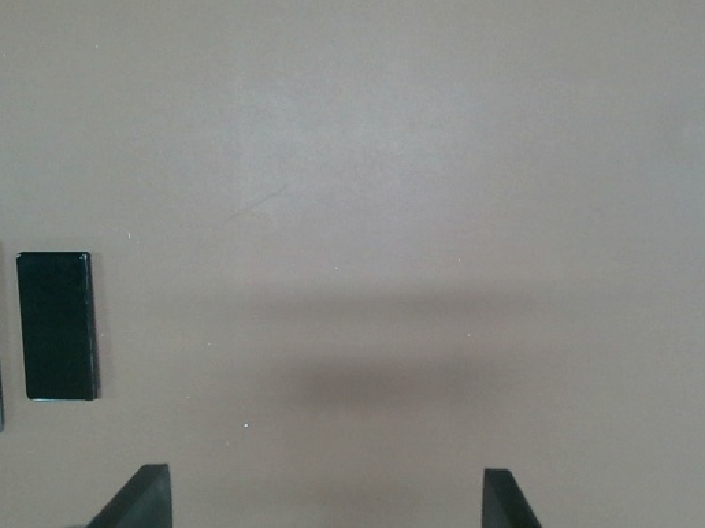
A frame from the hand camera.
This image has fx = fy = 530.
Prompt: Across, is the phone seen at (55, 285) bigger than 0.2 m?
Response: no

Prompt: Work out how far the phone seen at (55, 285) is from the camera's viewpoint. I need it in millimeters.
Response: That's 542 mm.

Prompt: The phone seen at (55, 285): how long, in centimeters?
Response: About 15.8 cm.

